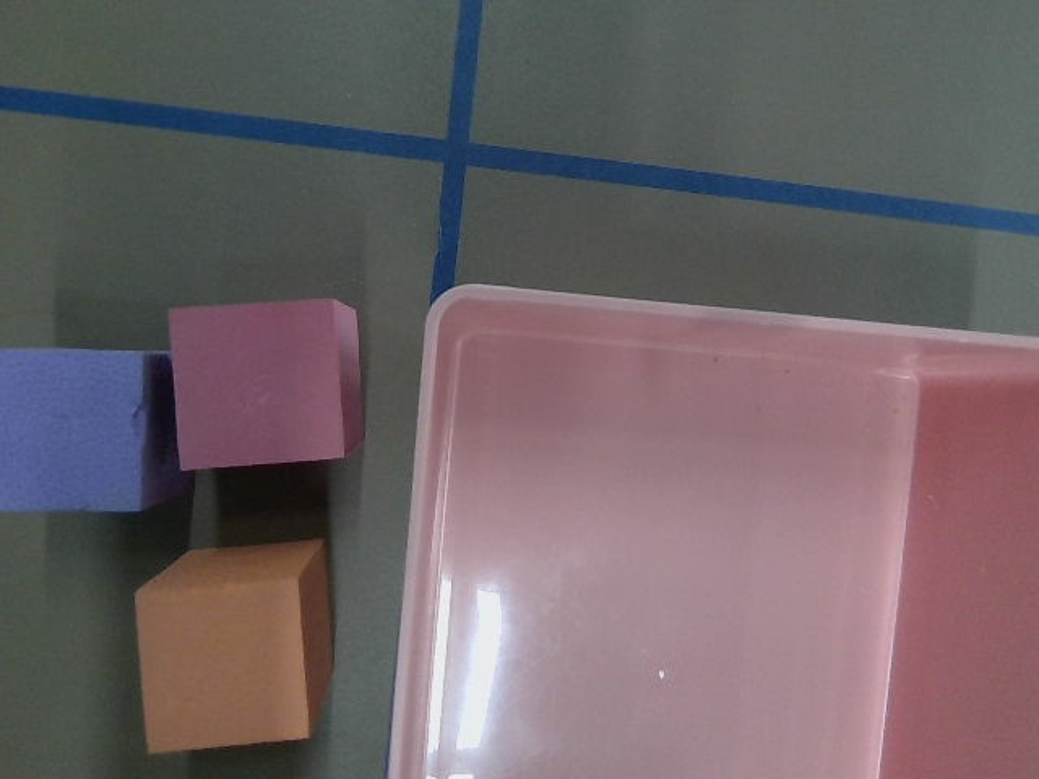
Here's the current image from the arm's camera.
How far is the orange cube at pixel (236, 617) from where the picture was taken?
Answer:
28.1 cm
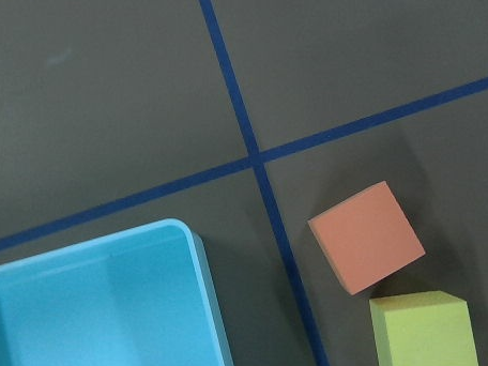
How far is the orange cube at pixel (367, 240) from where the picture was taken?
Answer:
36.8 cm
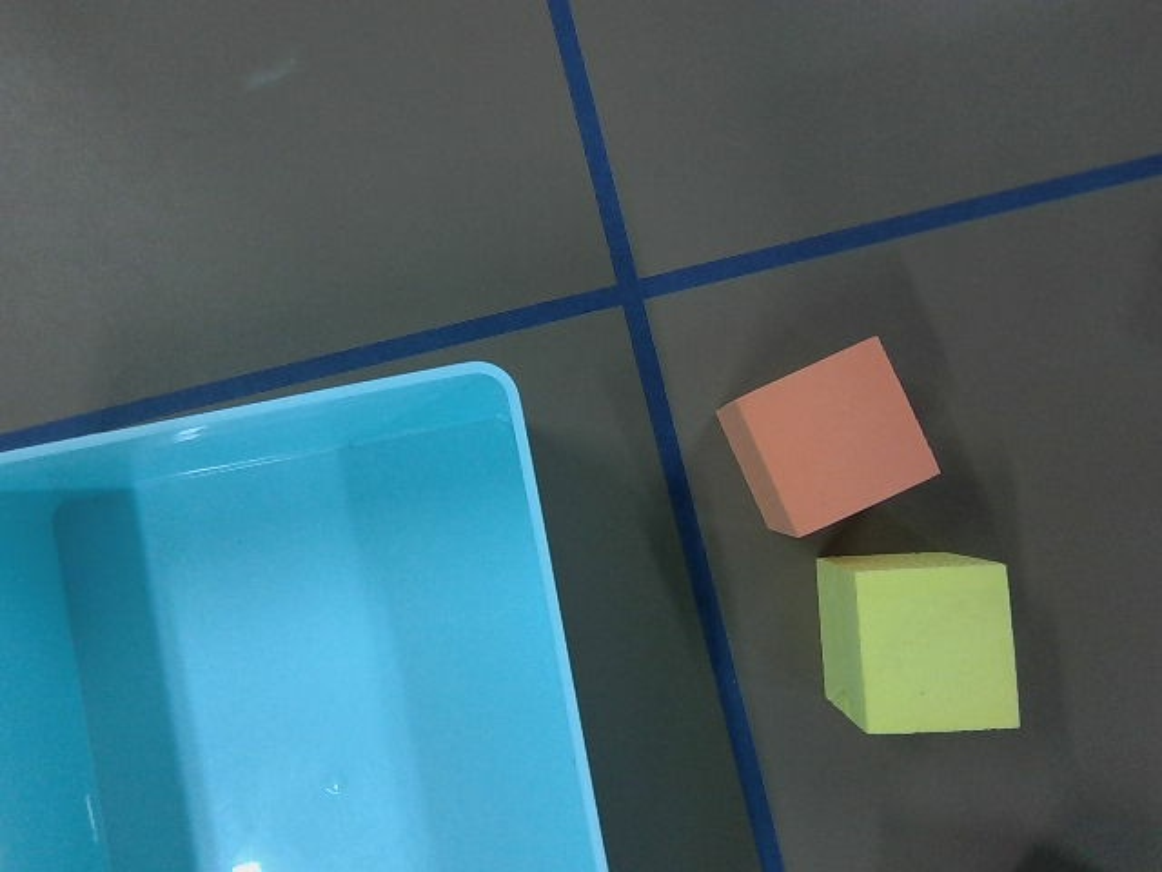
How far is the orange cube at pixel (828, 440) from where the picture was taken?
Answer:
33.7 cm
